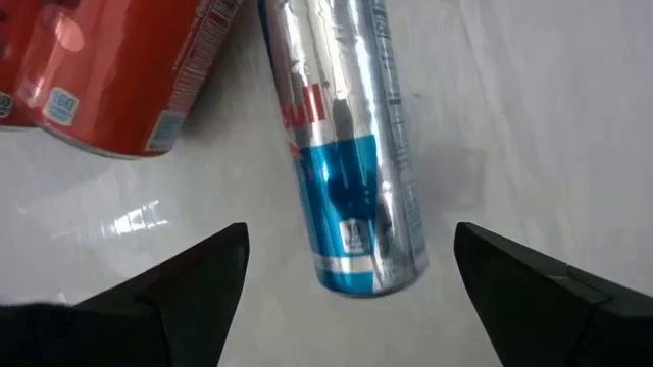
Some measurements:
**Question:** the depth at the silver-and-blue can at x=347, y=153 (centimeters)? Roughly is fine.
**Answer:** 13

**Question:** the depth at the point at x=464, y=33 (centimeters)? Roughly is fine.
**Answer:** 16

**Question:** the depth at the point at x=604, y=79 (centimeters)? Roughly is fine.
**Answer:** 16

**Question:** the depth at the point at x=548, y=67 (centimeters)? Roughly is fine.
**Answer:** 16

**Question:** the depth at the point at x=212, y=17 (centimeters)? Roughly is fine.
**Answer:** 14

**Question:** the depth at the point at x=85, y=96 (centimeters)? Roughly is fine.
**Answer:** 14

